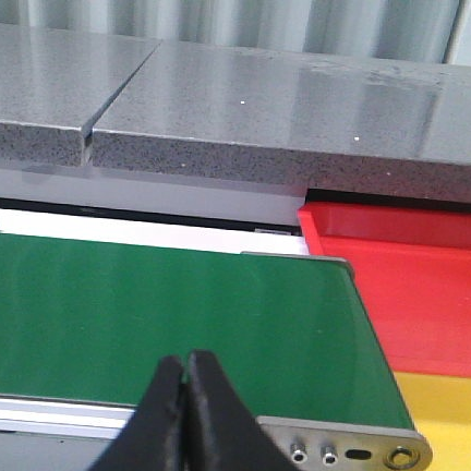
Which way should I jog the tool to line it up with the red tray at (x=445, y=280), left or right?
The red tray at (x=445, y=280)? right.
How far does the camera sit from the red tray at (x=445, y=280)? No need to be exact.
The red tray at (x=445, y=280) sits about 50 cm away.
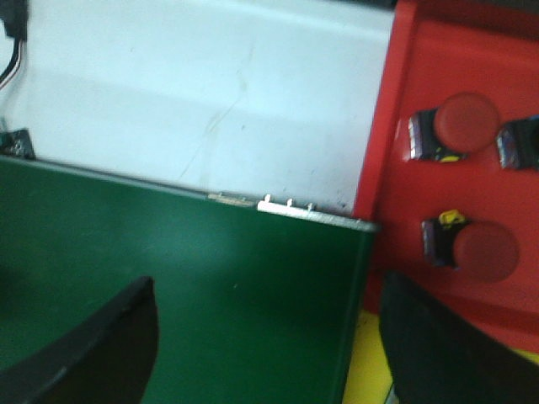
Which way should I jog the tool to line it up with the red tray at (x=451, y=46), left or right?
The red tray at (x=451, y=46)? right.
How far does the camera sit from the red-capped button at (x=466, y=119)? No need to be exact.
The red-capped button at (x=466, y=119) sits about 25 cm away.
